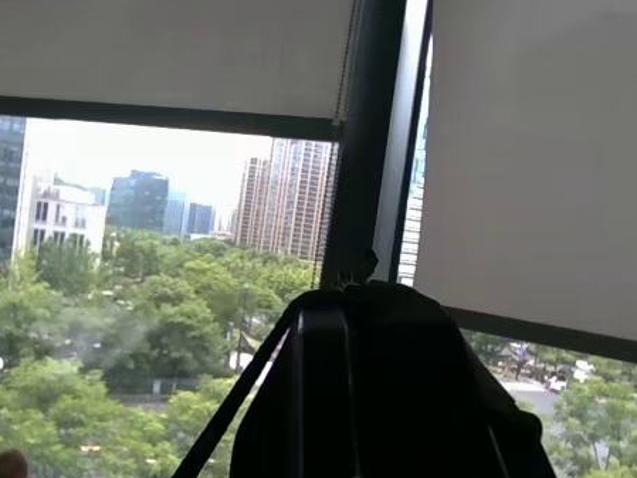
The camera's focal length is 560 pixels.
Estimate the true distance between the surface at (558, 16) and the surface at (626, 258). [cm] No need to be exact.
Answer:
27
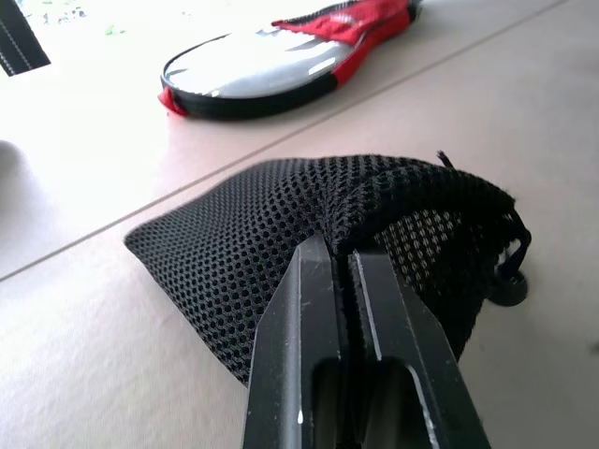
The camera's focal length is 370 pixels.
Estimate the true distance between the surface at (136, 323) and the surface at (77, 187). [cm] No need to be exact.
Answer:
16
